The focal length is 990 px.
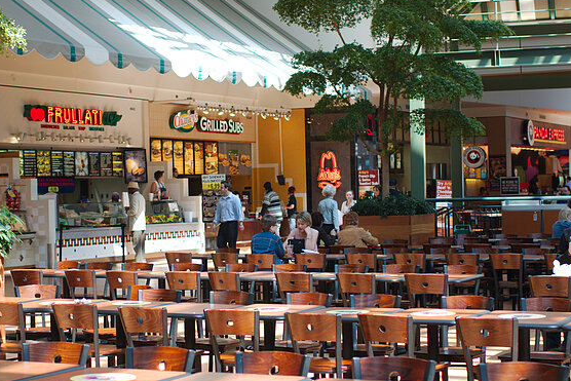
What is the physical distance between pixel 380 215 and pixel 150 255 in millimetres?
4608

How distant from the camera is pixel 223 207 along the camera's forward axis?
15.2 m

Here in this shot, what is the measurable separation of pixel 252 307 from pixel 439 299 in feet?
12.4

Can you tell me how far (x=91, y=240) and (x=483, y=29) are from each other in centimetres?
706

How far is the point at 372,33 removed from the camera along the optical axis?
14.8m

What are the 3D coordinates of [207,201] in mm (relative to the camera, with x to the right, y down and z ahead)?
(-1649, 240, 21006)

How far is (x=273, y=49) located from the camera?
19334 mm

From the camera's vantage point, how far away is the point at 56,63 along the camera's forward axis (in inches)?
669

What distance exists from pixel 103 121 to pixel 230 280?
1037 centimetres

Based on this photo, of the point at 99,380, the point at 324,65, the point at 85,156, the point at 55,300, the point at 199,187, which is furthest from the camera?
the point at 199,187

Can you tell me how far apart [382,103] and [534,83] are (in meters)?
4.93

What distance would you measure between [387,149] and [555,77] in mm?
5703

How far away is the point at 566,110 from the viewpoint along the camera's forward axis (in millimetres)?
29199

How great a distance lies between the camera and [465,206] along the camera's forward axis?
19.2m

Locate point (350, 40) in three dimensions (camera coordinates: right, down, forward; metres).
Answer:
(1.51, -3.47, 23.02)

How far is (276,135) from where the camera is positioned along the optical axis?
2387 centimetres

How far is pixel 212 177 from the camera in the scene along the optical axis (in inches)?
841

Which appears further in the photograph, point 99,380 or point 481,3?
point 481,3

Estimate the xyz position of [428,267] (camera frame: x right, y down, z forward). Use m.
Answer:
(1.62, 0.87, 11.29)

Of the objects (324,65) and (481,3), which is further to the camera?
(481,3)

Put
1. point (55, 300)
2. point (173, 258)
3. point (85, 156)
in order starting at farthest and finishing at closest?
1. point (85, 156)
2. point (173, 258)
3. point (55, 300)

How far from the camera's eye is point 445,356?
6.60 meters

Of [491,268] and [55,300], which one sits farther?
[491,268]
